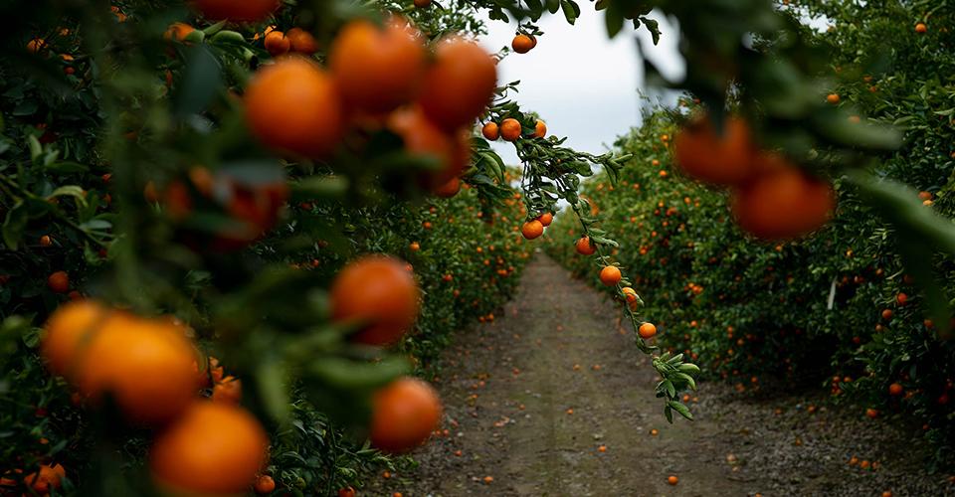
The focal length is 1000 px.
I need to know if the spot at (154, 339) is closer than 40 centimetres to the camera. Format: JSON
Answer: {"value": false}
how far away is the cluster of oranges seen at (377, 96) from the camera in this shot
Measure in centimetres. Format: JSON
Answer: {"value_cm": 54.3}
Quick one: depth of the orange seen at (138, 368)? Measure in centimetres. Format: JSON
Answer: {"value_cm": 52.9}
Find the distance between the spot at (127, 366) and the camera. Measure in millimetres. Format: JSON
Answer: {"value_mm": 530}
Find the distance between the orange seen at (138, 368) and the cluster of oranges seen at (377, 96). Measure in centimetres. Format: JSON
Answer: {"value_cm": 19.2}
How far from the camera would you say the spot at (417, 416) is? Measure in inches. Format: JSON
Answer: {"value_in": 22.9}
